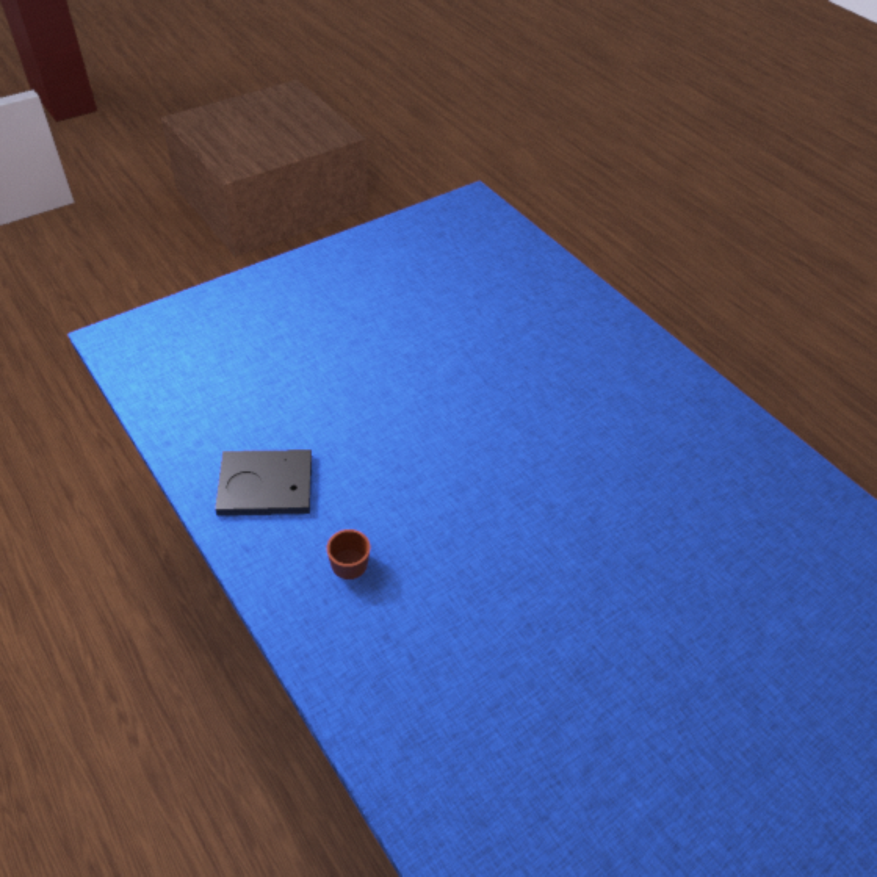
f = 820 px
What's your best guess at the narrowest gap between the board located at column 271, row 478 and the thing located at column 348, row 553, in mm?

around 78 mm

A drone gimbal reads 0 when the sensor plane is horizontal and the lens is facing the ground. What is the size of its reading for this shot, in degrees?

around 40 degrees

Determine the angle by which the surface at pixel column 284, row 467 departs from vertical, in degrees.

around 90 degrees

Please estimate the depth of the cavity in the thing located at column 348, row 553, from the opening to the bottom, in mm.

around 42 mm

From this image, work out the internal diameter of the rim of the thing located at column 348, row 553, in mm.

around 53 mm

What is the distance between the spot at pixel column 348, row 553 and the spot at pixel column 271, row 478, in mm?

around 173 mm

